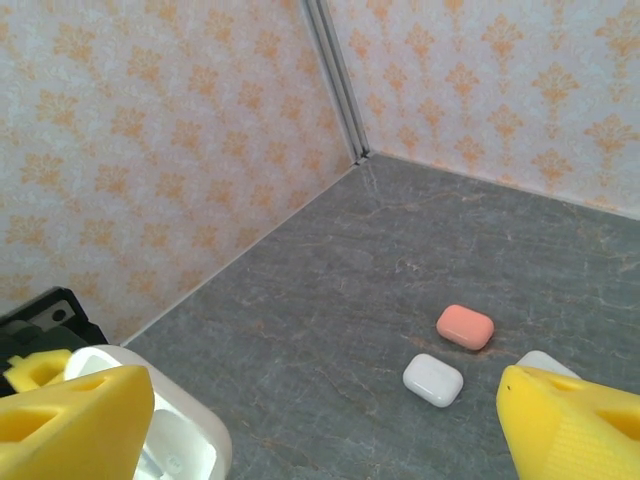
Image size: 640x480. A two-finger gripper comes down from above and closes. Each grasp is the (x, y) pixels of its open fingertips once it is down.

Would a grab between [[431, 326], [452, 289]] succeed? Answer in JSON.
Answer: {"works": false, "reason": "slips"}

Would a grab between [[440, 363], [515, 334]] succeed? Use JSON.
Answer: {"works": false, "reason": "slips"}

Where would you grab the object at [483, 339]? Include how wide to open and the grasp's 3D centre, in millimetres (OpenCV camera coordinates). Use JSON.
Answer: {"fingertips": [[429, 346], [498, 315]], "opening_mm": 89, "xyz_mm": [165, 111, 459]}

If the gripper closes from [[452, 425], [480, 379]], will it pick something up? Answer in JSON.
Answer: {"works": false, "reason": "misses"}

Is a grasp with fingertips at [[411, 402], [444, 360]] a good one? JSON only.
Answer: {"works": true}

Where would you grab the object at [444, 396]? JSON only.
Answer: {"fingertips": [[417, 408], [449, 361]]}

